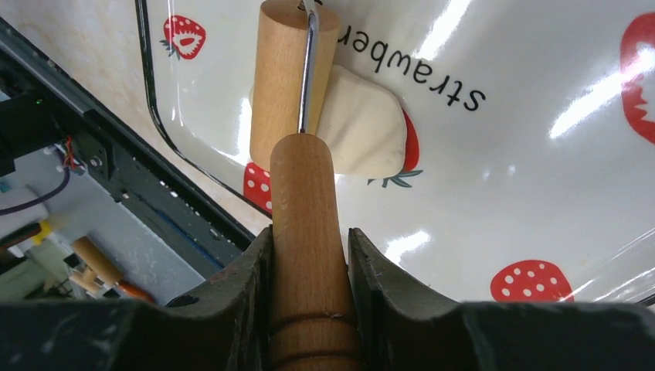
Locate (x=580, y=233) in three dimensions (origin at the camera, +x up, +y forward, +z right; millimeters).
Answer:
(-24, 178, 136)

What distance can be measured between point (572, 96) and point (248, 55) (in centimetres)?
18.4

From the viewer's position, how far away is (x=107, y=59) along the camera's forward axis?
311 mm

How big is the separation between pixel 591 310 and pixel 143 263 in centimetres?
62.8

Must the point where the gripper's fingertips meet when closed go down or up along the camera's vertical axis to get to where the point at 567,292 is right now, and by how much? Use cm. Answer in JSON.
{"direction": "down", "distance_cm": 4.3}

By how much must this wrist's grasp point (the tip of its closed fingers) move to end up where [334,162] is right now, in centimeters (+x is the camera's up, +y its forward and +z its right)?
(3.8, 8.2, 0.9)

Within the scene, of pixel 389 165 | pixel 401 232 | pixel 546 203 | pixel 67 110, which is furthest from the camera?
pixel 67 110

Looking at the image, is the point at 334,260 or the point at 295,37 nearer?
the point at 334,260

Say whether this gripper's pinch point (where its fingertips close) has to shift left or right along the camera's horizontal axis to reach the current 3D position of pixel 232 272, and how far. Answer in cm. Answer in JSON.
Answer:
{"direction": "left", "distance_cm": 2.3}

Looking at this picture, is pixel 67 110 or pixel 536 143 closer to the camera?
pixel 536 143

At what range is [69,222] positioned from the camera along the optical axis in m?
0.65

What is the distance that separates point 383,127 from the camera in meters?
0.20

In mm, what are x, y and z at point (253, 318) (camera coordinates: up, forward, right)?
(-24, 62, -14)

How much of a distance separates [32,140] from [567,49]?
51.2 cm

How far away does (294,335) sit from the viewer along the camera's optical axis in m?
0.09

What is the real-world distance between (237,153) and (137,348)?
26.2 cm

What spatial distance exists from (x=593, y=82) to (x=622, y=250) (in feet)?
0.31

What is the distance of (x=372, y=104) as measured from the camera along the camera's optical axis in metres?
0.19

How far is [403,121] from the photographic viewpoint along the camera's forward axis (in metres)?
0.19

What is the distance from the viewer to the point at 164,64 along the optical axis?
272mm

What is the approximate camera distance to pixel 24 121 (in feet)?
1.24

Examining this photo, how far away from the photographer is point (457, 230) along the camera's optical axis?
216 mm

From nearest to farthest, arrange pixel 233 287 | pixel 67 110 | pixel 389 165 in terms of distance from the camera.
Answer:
1. pixel 233 287
2. pixel 389 165
3. pixel 67 110

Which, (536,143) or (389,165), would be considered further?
(389,165)

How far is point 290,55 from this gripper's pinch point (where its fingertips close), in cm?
8.6

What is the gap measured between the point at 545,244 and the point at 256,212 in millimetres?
234

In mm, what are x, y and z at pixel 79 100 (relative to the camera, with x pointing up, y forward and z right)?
(100, 381, -286)
